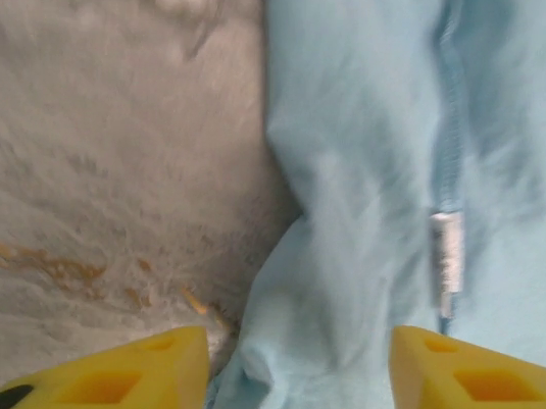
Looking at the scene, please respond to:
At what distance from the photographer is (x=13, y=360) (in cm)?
10.7

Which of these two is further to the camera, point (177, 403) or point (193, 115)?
point (193, 115)

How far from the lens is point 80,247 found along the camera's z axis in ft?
0.364

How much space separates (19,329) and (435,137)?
5.67 inches

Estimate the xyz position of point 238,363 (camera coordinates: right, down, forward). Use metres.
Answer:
(-0.011, 0.049, 0.125)

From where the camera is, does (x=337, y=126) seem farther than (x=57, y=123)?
Yes

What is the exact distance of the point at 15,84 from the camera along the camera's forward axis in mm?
102

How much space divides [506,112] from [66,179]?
0.497ft

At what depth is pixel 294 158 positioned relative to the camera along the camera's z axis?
0.126 m

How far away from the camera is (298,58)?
0.125 metres

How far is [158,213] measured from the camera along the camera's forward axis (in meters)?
0.118

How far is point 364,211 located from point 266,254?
3.5 cm

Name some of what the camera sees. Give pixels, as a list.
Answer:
- small white tag (448,249)

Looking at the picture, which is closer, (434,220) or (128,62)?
(128,62)

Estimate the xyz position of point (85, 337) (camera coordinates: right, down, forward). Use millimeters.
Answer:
(-52, 37, 113)

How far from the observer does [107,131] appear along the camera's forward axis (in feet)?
0.365

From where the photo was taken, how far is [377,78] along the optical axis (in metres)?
0.131

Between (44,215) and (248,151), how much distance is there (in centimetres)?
5.9
